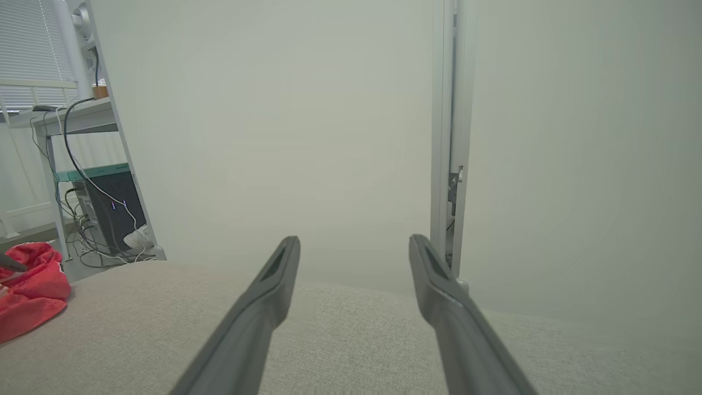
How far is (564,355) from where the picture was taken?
258 mm

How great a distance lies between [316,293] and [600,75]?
0.598 metres

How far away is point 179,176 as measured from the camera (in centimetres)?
82.8

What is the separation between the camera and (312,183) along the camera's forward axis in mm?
676

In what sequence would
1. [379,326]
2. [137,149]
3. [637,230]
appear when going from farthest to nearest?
[137,149]
[637,230]
[379,326]

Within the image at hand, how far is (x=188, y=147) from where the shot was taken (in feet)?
2.571

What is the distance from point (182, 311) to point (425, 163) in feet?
1.659

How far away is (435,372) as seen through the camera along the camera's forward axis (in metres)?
0.244

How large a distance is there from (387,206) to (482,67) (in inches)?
12.95

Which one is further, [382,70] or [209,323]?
[382,70]

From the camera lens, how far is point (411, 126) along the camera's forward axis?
1.856 feet

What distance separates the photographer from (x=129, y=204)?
1.337 meters

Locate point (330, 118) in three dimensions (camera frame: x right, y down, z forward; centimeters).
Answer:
(-4.8, -23.0, 61.9)

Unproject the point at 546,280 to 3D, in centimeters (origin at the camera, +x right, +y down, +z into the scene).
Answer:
(40.4, 12.7, 55.0)

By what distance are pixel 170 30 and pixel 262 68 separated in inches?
12.20

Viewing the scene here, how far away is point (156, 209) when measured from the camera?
35.69 inches
